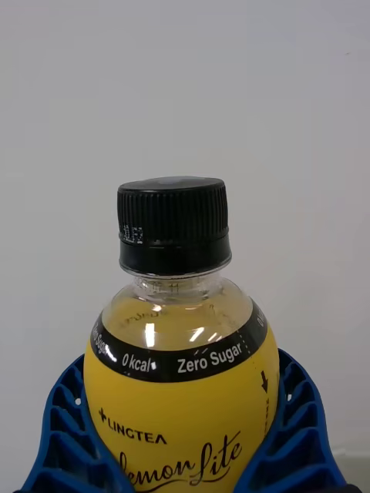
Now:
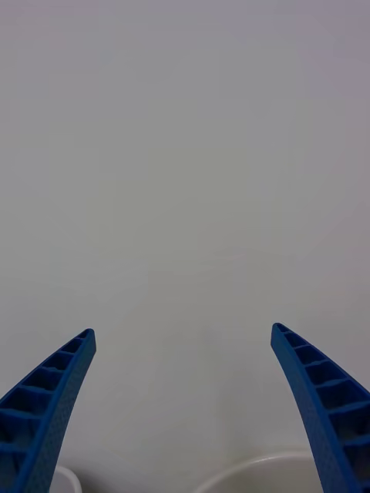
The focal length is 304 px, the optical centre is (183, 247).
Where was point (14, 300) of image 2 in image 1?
[66, 342]
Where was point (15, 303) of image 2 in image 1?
[67, 344]
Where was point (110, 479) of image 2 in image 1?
out of view
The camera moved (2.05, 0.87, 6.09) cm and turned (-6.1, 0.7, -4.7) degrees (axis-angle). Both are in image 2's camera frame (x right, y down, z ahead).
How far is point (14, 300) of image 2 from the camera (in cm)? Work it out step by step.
In image 1: (66, 342)
Lens distortion: small
Corrected for the turn = (66, 342) rotated by (6.1, -0.7, 4.7) degrees = (59, 298)
Parallax in x = 59 − 14 = 45 px
Pixels from centre = 59 − 183 = -124 px
Depth = (focal length × move right − pixels from centre × move ahead) / parallax = (304 × 2.05 − (-124) × 6.09) / 45 = (623.2 − (-755.16)) / 45 = 1378.36 / 45 = 30.6 cm
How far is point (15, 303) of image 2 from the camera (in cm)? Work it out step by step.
In image 1: (67, 344)
Lens distortion: small
Corrected for the turn = (67, 344) rotated by (6.1, -0.7, 4.7) degrees = (60, 300)
Parallax in x = 60 − 15 = 45 px
Pixels from centre = 60 − 183 = -123 px
Depth = (focal length × move right − pixels from centre × move ahead) / parallax = (304 × 2.05 − (-123) × 6.09) / 45 = (623.2 − (-749.07)) / 45 = 1372.27 / 45 = 30.5 cm
